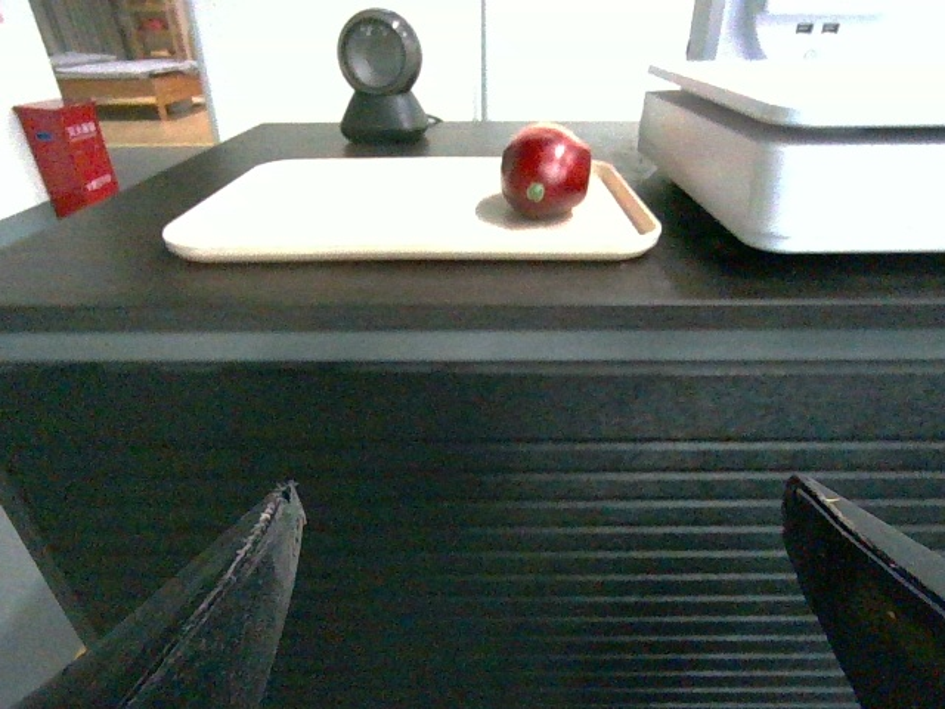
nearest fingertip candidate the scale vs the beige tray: scale
